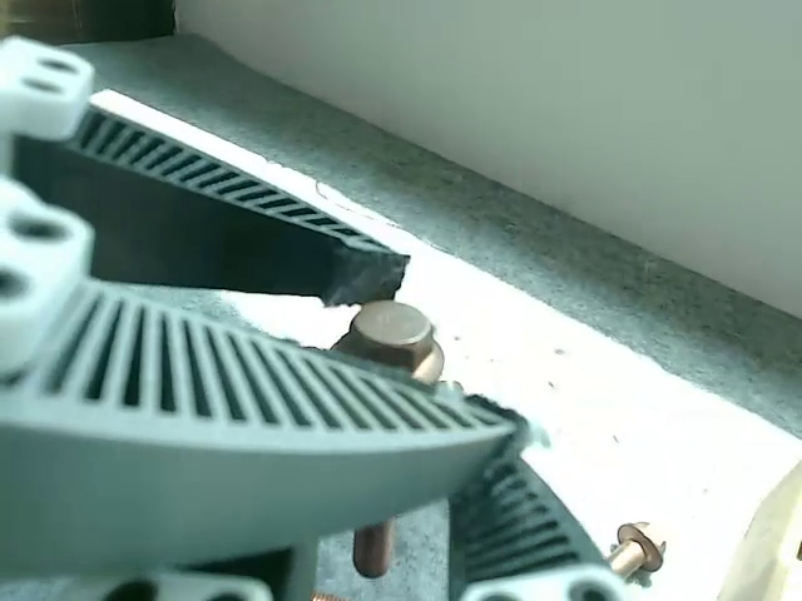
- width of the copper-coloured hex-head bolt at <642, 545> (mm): 19
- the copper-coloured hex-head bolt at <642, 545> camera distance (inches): 9.0
